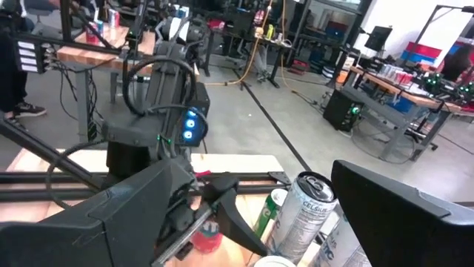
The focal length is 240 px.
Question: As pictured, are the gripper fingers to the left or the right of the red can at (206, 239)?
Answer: right

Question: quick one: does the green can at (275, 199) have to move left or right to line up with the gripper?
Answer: left

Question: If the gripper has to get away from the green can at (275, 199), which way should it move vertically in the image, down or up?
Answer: up

